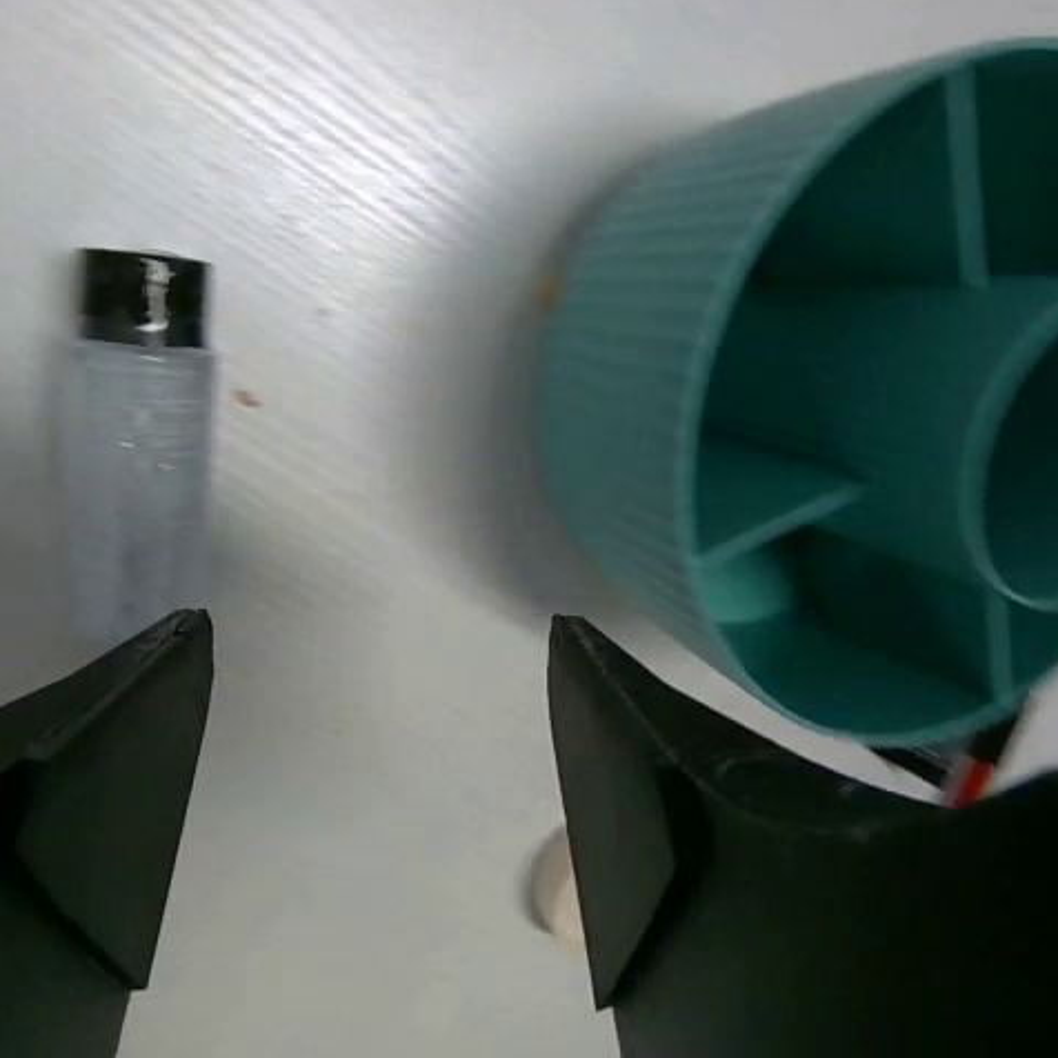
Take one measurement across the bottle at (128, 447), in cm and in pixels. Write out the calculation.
Actual size ≈ 3.5 cm
Endpoints: (61, 445), (210, 451)
Size in pixels = sqrt((210 - 61)^2 + (451 - 445)^2) = 149 px
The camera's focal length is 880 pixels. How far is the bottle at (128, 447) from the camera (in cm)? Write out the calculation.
Distance from the camera = focal length * actual size / size in pixels = 880 * 3.5 / 149 = 20.7 cm
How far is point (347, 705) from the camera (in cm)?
26.6
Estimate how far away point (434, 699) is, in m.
0.274
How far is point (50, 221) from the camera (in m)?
0.207
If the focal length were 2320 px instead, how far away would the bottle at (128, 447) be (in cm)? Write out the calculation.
Distance from the camera = focal length * actual size / size in pixels = 2320 * 3.5 / 149 = 54.5 cm
